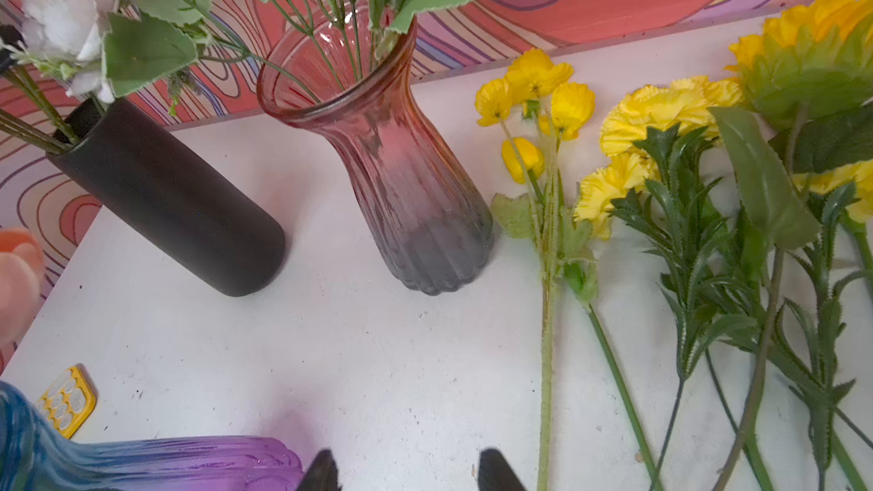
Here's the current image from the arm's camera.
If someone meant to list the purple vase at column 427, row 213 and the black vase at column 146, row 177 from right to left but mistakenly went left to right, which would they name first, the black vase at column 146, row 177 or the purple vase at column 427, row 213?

The black vase.

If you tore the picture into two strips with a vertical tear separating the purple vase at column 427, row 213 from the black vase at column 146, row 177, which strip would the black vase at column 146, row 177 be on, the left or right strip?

Left.

